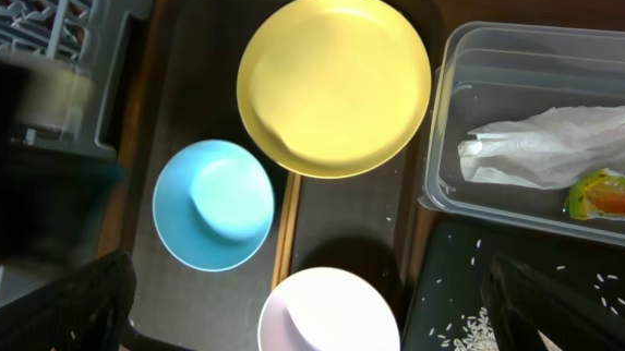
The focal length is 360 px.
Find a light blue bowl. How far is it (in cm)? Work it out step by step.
Location: (215, 204)
Opposite edges: (169, 250), (258, 160)
Apparent size = √((258 - 169)² + (250 - 160)²) = 127 px
Real size ≈ 12.4 cm
Distance = focal length · real size / apparent size = 360 · 12.4 / 127 = 35.1 cm
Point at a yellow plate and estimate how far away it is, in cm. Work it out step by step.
Location: (335, 82)
Opposite edges: (265, 153), (403, 15)
Apparent size = √((403 - 265)² + (153 - 15)²) = 195 px
Real size ≈ 18.8 cm
Distance = focal length · real size / apparent size = 360 · 18.8 / 195 = 34.7 cm
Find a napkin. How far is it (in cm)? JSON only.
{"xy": [564, 144], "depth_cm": 29.4}
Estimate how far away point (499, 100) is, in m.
0.324
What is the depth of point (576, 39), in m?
0.239
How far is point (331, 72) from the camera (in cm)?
36.0
